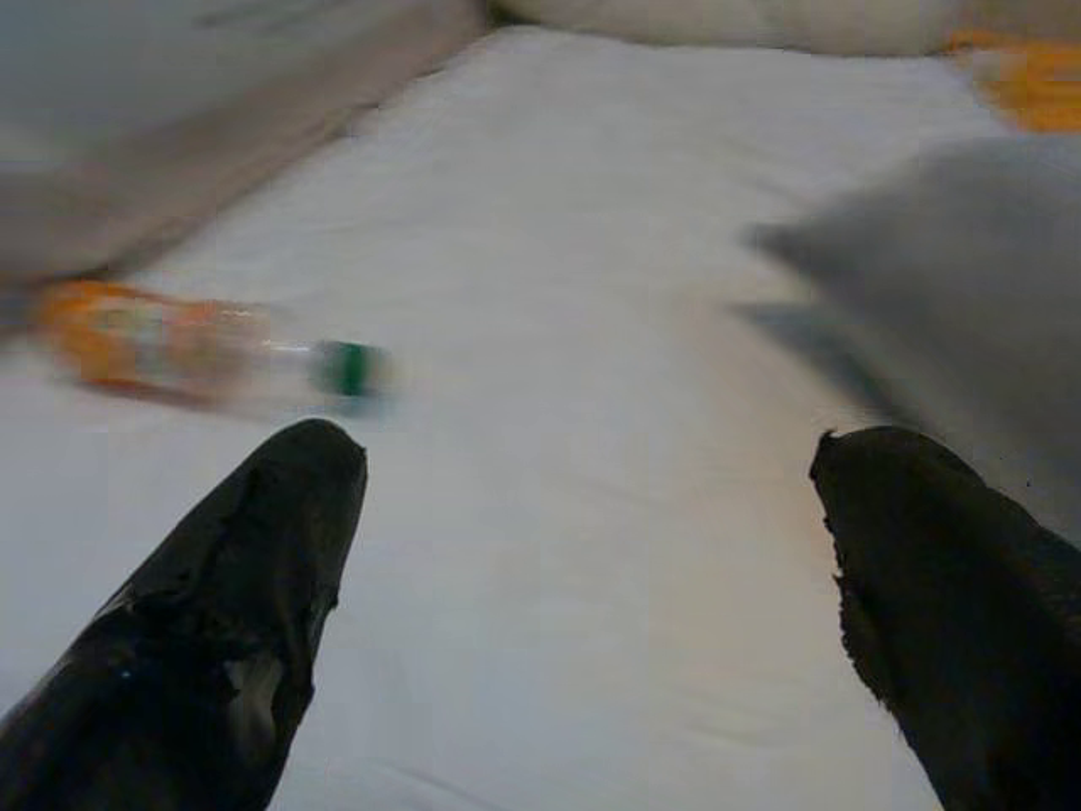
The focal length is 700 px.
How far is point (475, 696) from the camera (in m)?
0.284
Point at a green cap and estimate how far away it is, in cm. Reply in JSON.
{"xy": [347, 370], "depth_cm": 37.6}
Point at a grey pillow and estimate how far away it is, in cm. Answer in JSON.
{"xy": [948, 262], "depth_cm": 33.7}
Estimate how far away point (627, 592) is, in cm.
30.9
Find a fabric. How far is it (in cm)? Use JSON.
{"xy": [583, 620], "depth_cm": 29.9}
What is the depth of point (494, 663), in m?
0.291
